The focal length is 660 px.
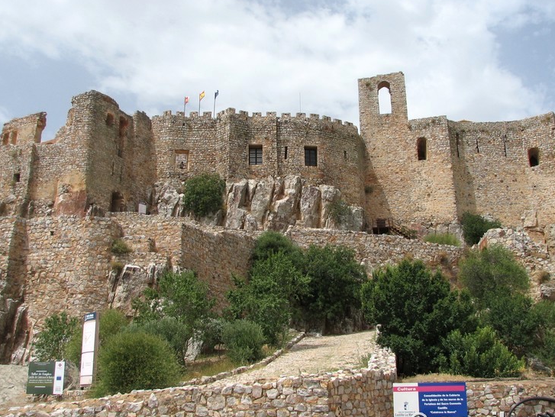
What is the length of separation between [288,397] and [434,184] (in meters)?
31.4

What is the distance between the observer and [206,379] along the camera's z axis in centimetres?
1529

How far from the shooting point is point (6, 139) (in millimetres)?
38598

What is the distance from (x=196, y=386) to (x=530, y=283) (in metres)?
19.0

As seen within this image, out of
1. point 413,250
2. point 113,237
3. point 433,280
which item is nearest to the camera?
point 433,280

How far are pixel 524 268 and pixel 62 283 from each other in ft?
62.2

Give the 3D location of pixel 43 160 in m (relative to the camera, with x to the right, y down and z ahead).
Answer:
(-12.75, -2.60, 35.77)

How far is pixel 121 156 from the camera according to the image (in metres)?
37.6

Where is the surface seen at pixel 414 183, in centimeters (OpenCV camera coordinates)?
(875, -159, 4236)

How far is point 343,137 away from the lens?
41.7m

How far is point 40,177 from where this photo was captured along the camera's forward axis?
35.4 m

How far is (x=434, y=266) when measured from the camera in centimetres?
3103

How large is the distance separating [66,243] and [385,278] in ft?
38.4

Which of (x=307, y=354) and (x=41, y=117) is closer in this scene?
(x=307, y=354)

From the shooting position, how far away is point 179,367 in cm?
1649

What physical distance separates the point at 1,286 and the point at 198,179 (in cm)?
1574

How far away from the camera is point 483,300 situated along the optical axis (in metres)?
24.3

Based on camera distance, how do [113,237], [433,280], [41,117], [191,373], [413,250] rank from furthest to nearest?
[41,117] → [413,250] → [113,237] → [433,280] → [191,373]

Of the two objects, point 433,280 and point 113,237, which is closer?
point 433,280

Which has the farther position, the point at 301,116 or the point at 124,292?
the point at 301,116

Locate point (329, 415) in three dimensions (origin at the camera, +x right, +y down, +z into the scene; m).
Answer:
(0.97, 3.87, 12.31)

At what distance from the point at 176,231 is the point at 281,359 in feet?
25.9

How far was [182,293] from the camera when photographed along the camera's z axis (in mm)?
19381
